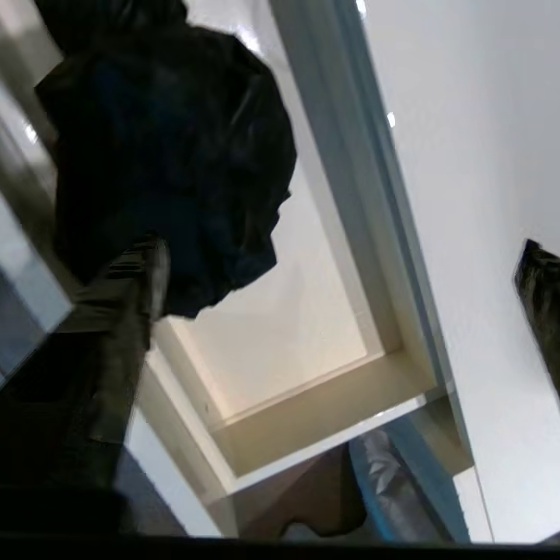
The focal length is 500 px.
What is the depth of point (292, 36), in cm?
33.3
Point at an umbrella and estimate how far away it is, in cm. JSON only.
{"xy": [171, 148], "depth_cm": 25.9}
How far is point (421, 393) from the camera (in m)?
0.41
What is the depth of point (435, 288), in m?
0.30
